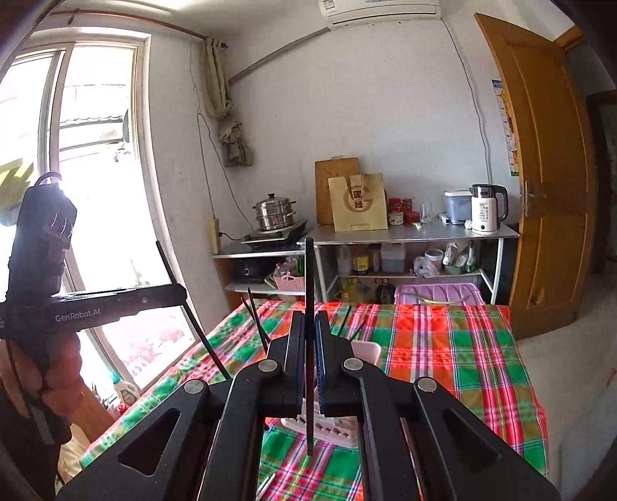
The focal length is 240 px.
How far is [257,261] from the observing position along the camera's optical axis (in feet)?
5.276

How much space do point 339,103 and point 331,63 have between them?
0.344 m

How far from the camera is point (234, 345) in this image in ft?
1.805

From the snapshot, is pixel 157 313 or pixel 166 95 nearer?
pixel 166 95

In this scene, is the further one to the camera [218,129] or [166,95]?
[218,129]

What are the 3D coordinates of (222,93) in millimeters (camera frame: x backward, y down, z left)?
(-1328, -1195, 607)

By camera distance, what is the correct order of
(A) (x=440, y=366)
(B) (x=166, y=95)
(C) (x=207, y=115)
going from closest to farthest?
(A) (x=440, y=366)
(B) (x=166, y=95)
(C) (x=207, y=115)

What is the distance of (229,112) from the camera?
151.2 cm

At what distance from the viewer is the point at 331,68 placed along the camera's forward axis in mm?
1256

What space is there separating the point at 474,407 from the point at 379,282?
136.5 cm

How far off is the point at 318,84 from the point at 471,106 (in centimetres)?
105.6

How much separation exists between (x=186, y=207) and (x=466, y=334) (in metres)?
1.510

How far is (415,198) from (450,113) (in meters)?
0.647

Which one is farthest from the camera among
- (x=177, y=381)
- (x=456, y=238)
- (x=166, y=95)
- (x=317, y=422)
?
(x=166, y=95)

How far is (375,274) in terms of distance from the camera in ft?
4.963

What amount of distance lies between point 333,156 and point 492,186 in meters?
1.031

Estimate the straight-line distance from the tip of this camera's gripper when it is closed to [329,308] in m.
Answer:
0.526

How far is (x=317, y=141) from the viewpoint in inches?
59.16

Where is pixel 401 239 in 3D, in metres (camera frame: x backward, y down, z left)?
(-1.096, -0.093, -0.464)

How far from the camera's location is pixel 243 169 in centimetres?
175.7

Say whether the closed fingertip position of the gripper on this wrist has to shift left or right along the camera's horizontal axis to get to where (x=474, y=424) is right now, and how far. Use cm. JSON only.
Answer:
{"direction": "right", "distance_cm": 4.8}

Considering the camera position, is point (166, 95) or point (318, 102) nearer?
point (166, 95)

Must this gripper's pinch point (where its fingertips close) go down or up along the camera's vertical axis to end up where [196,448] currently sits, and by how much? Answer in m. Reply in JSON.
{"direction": "down", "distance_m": 0.018}

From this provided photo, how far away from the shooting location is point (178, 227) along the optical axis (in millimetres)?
1287

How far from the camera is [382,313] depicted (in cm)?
57.9

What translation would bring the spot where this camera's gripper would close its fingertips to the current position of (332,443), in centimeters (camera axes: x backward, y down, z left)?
(-14.4, 24.0, -3.8)

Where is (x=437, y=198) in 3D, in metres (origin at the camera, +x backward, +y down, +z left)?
(-1.332, -0.390, -0.846)
